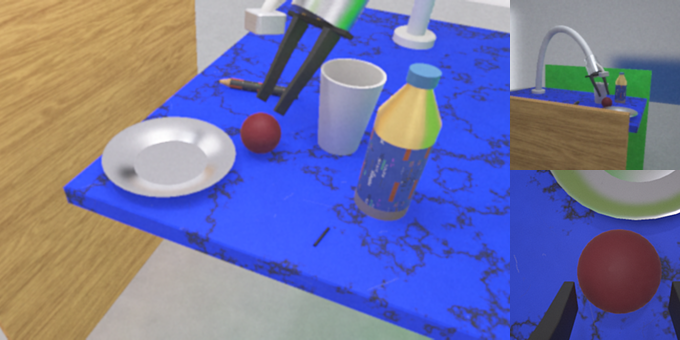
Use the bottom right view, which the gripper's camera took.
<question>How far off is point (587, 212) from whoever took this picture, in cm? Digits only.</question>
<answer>17.3</answer>
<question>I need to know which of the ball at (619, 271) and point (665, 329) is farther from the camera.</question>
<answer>point (665, 329)</answer>
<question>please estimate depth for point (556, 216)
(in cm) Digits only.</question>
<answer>18.2</answer>
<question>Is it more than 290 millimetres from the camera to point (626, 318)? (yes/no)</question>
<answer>no</answer>
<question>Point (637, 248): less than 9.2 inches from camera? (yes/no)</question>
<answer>yes</answer>
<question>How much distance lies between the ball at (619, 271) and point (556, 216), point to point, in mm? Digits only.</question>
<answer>102</answer>
